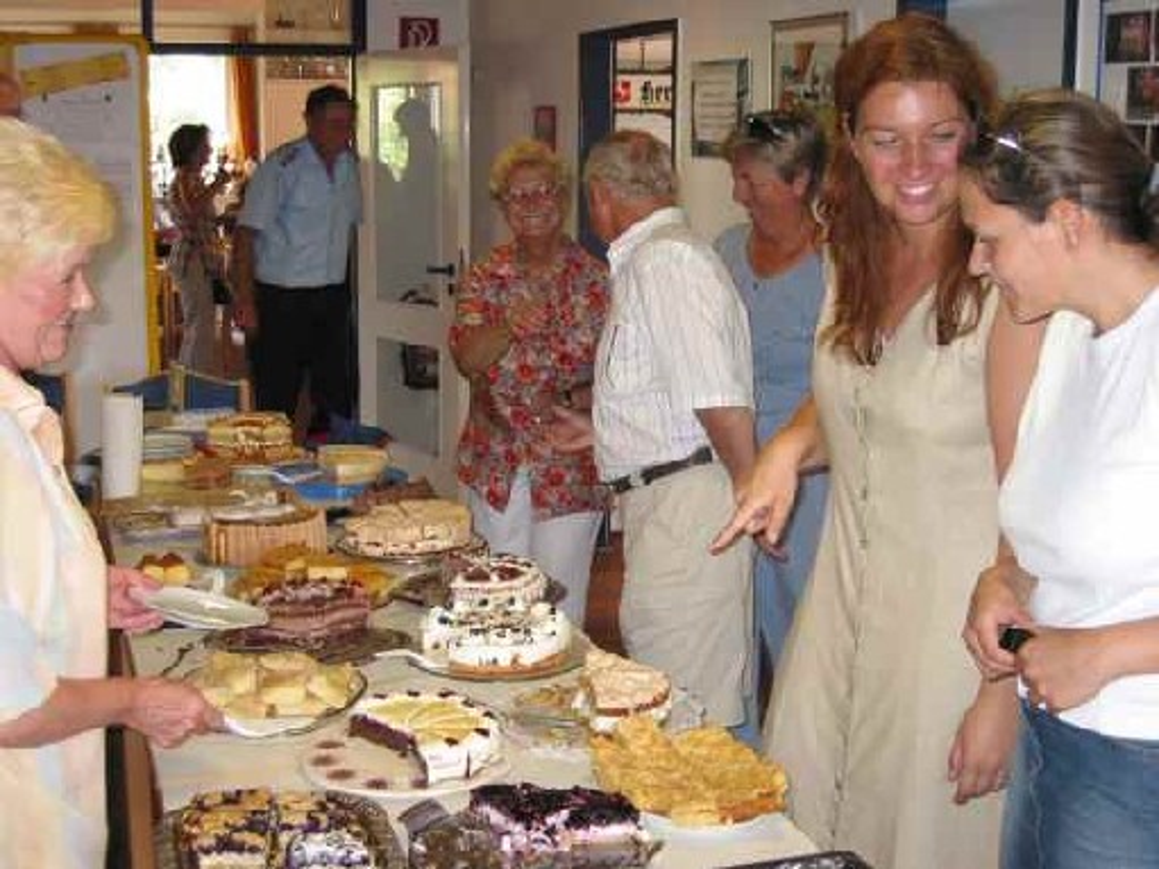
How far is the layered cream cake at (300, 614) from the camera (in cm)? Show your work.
Endpoints: (254, 603), (371, 609)
Real size ~ 17.6 cm
Size in the image = sqrt((371 - 254)**2 + (609 - 603)**2) = 117 px
Focal length ~ 1570 px
Distance from the camera = focal length * real size / size in the image = 1570 * 17.6 / 117 = 236.2 cm
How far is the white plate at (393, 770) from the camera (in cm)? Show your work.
Endpoints: (305, 756), (506, 773)
Real size ~ 23.8 cm
Size in the image = sqrt((506 - 305)**2 + (773 - 756)**2) = 202 px
Distance from the camera = focal length * real size / size in the image = 1570 * 23.8 / 202 = 185.0 cm
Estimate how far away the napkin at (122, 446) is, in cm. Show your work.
Endpoints: (122, 392), (120, 499)
Real size ~ 22.9 cm
Size in the image = sqrt((122 - 120)**2 + (499 - 392)**2) = 107 px
Distance from the camera = focal length * real size / size in the image = 1570 * 22.9 / 107 = 336.0 cm
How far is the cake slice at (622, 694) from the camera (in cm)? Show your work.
Endpoints: (572, 702), (672, 701)
Real size ~ 12.7 cm
Size in the image = sqrt((672 - 572)**2 + (702 - 701)**2) = 100 px
Distance from the camera = focal length * real size / size in the image = 1570 * 12.7 / 100 = 199.4 cm
